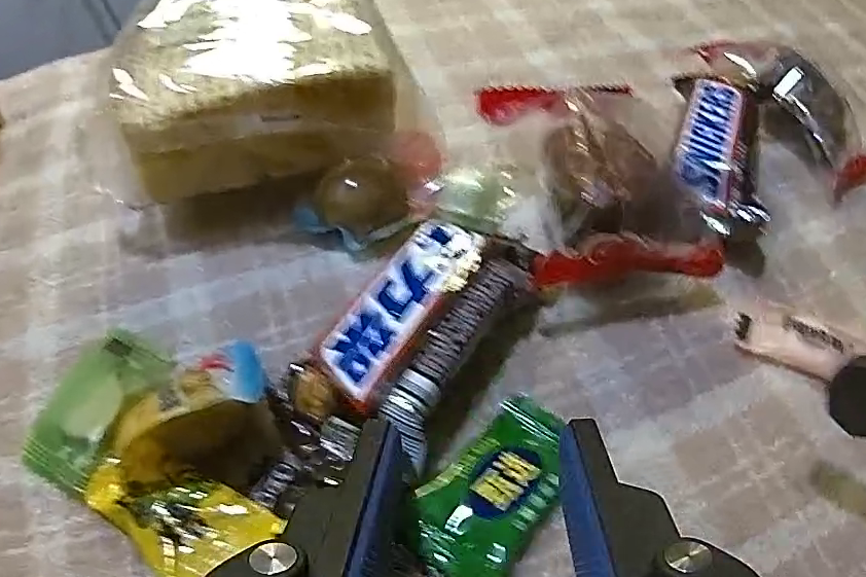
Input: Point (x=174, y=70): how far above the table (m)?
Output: ~0.045m.
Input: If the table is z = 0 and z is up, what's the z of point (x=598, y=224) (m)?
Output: ~0.025m.
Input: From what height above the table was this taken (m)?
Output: ~0.135m.
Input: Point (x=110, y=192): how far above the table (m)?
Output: ~0.000m.
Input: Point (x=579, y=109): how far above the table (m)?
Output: ~0.028m.
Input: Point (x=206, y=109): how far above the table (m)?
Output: ~0.041m.
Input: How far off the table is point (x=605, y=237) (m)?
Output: ~0.023m.
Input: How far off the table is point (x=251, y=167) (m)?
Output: ~0.021m.
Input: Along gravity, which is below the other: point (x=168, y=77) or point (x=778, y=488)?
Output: Point (x=778, y=488).
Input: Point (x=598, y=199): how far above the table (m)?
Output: ~0.029m.
